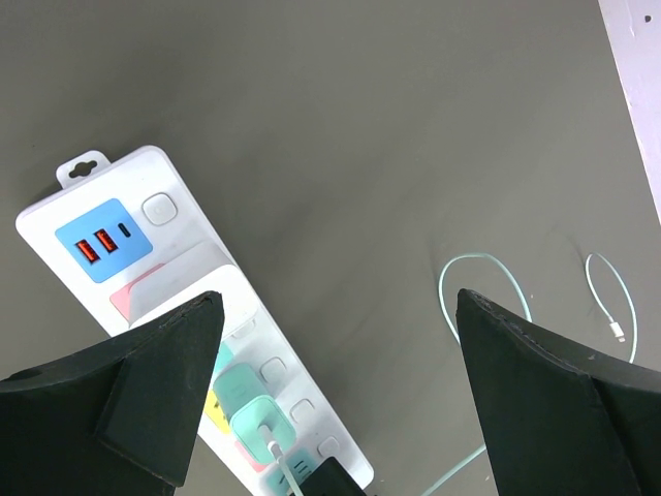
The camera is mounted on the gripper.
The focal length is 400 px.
Operator: What's the 3D distance point 624,188 to point 385,415?
Robot: 39.5 cm
Operator: What's the 3D distance point 609,376 to point 598,414?
Robot: 0.9 cm
Operator: What's the 3D distance point 437,154 to point 266,320?
Robot: 19.7 cm
Operator: How much farther into the scene does point 266,320 lie than point 598,414?
Robot: 19.2 cm
Operator: In terms of distance from the camera, by what margin does point 85,318 exceed point 609,376?
Robot: 16.4 cm
Operator: Is the camera closer to point 437,154 than to point 624,188? (yes/no)
Robot: yes
Operator: How much distance separates the camera from point 385,415?
Robot: 36.1 cm
